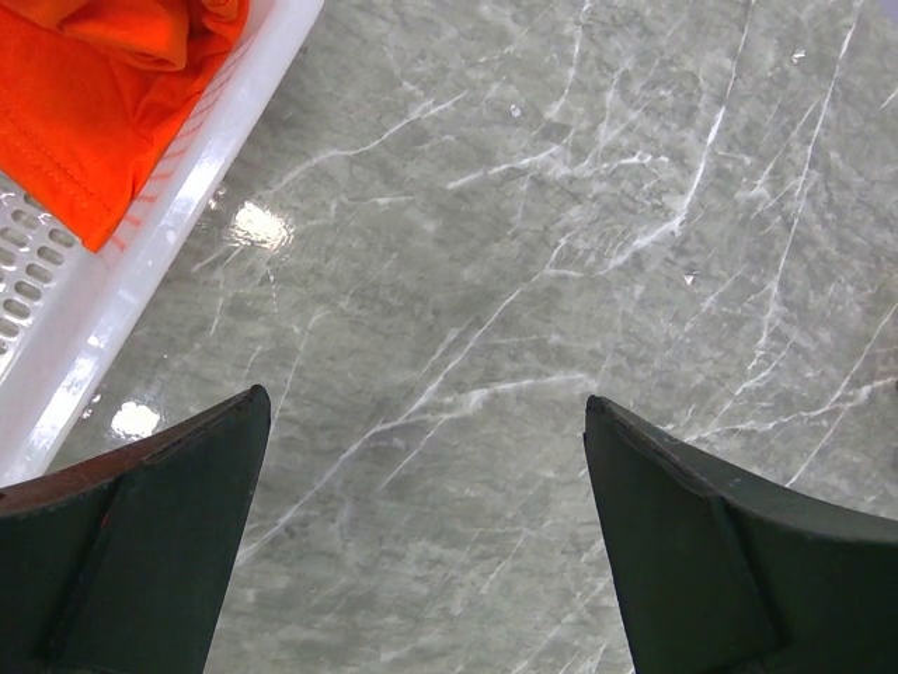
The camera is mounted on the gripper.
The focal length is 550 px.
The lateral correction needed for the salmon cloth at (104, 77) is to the left.
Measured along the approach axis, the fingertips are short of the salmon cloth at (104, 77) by 16.8 cm.
